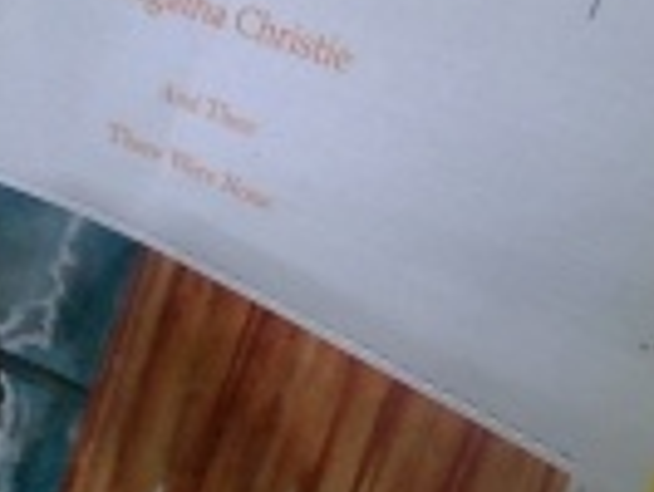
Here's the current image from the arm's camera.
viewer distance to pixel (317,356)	84 millimeters
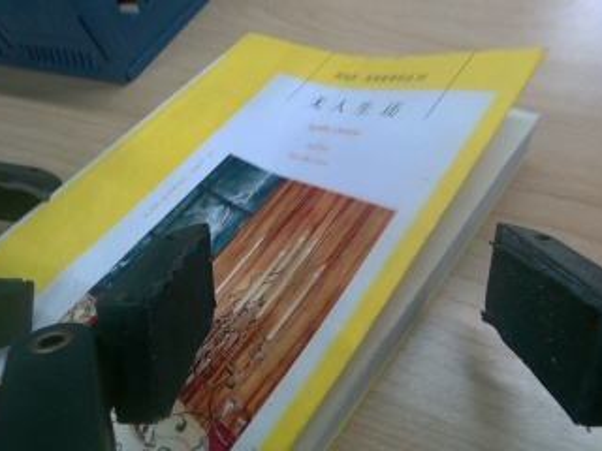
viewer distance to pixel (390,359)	122 millimeters
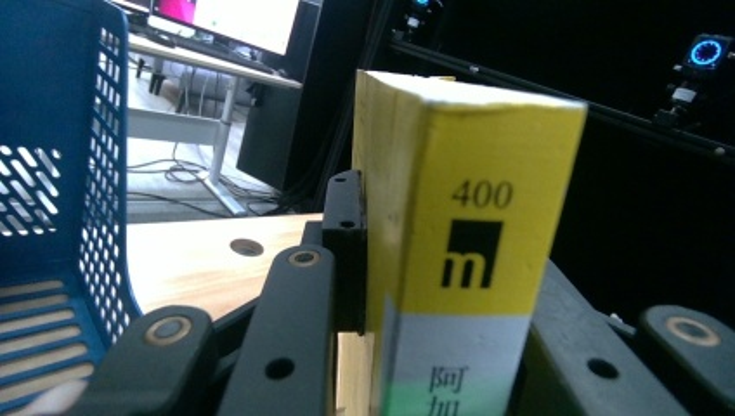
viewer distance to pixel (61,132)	328 millimeters
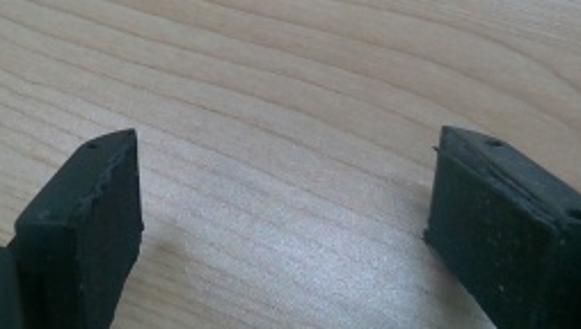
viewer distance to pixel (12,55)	138 millimeters
